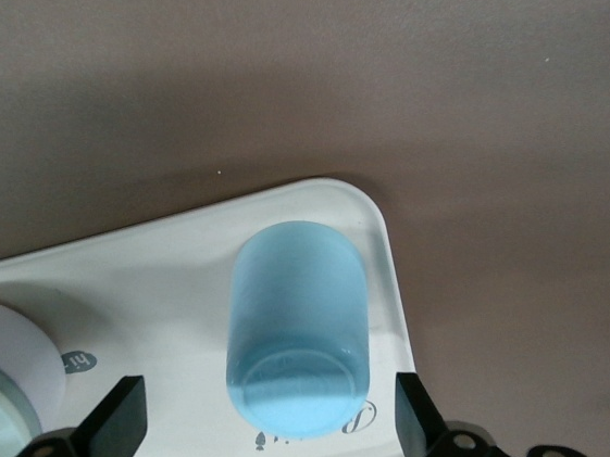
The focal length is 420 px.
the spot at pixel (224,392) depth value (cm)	27.0
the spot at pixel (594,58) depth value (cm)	19.8
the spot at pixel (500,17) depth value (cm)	18.9
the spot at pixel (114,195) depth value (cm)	21.7
